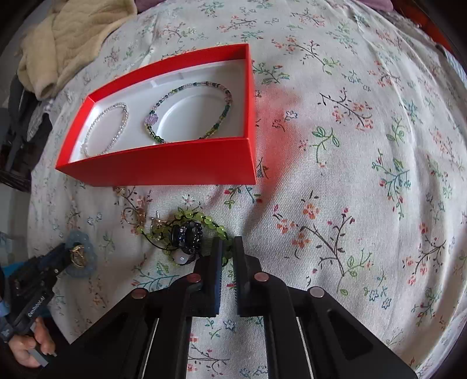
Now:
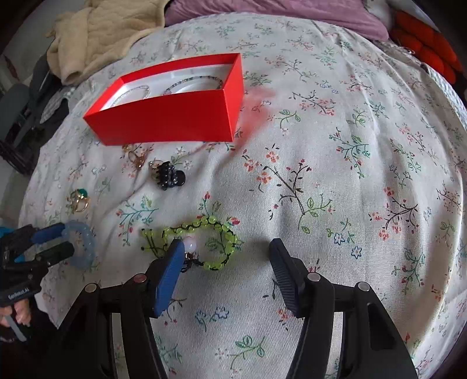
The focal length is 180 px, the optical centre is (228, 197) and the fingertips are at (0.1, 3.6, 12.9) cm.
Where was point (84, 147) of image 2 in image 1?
[71, 189]
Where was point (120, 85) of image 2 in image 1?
[90, 106]
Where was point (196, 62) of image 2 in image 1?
[185, 62]
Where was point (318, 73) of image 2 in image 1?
[342, 60]
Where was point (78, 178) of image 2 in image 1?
[77, 229]
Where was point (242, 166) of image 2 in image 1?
[275, 228]
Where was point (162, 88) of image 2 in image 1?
[144, 105]
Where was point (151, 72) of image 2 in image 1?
[124, 83]
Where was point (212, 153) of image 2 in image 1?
[234, 209]
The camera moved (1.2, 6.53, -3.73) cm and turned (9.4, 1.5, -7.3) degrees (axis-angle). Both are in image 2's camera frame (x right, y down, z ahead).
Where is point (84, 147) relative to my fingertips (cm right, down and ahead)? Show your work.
In image 1: (71, 189)
Lens distortion: too large to triangulate
Depth by eye ≈ 20.3 cm
Right of the camera ≈ -22.3 cm
Down from the camera ≈ -7.7 cm
Offset = (right, down, depth) - fingertips = (-22.3, -7.7, 20.3) - (0.1, 3.6, 12.9) = (-22.4, -11.3, 7.4) cm
Would closing now pinch that exact spot? no
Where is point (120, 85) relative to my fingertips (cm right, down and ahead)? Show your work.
In image 1: (90, 106)
Lens distortion: too large to triangulate
Depth by eye ≈ 18.8 cm
Right of the camera ≈ -15.8 cm
Down from the camera ≈ -16.3 cm
Offset = (right, down, depth) - fingertips = (-15.8, -16.3, 18.8) - (0.1, 3.6, 12.9) = (-15.9, -19.9, 5.9) cm
Would closing now pinch that exact spot? no
